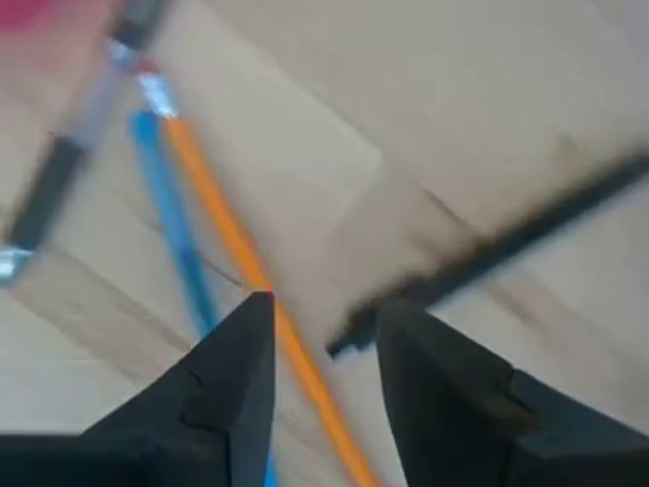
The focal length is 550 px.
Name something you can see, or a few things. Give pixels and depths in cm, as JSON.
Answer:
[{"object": "blue pen", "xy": [174, 234], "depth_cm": 18.7}]

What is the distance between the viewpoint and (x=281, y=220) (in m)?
0.197

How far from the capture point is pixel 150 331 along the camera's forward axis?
0.195 m

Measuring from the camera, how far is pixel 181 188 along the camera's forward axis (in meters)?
0.188

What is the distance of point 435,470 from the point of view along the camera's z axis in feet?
0.249

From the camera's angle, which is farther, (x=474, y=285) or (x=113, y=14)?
(x=474, y=285)

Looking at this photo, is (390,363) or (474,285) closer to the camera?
(390,363)

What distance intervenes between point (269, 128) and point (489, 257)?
94 mm

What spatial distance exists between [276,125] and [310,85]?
1.8cm

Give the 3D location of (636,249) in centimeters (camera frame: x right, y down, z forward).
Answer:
(11.9, 0.2, 22.3)

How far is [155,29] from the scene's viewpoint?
0.178 metres

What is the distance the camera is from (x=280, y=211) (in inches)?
7.73

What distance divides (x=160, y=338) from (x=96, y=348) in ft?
0.077

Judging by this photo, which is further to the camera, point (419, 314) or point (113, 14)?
point (113, 14)

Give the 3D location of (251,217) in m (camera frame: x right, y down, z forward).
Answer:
(-0.026, -0.009, 0.195)

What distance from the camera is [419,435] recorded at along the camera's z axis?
3.17 inches

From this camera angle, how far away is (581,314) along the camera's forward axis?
0.224 metres
